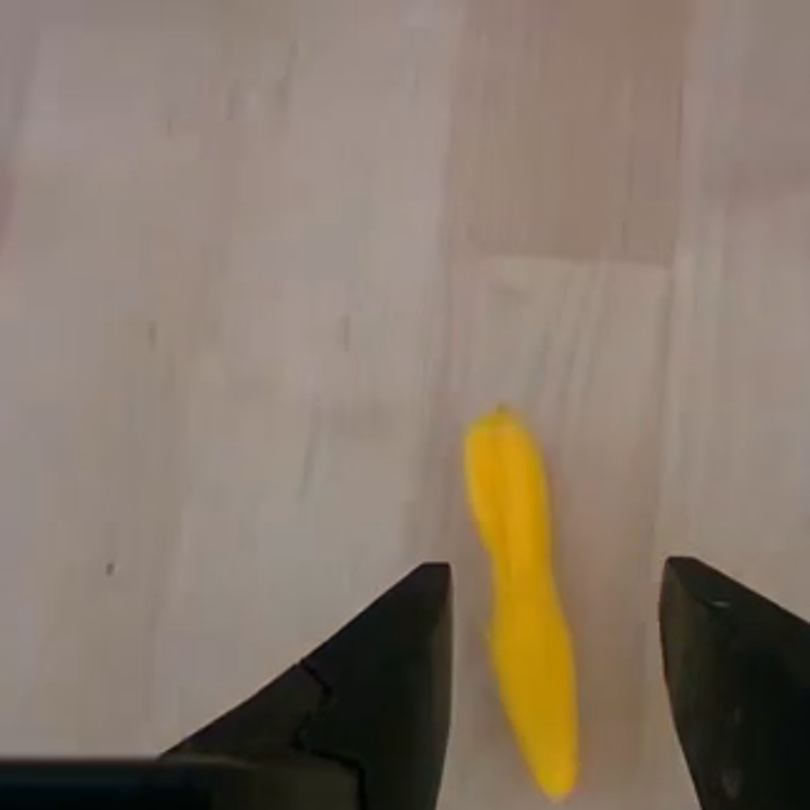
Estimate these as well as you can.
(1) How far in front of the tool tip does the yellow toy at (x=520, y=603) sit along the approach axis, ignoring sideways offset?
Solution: 0.032 m
